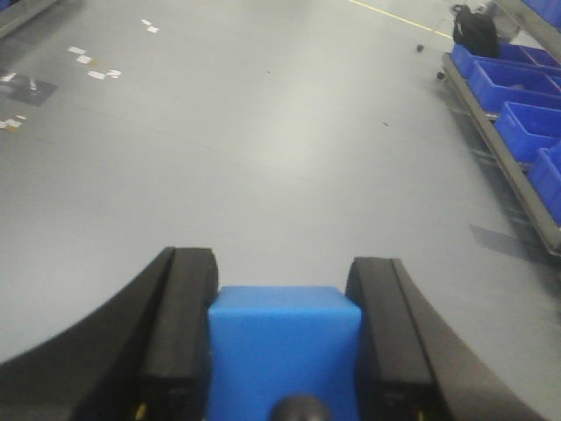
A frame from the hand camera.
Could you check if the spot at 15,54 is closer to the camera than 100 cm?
No

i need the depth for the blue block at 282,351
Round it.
Around 10 cm

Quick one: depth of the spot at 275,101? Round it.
Around 200 cm

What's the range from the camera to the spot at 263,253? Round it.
Around 143 cm

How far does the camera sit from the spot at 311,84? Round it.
Around 266 cm

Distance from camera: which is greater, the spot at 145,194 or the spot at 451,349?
The spot at 145,194

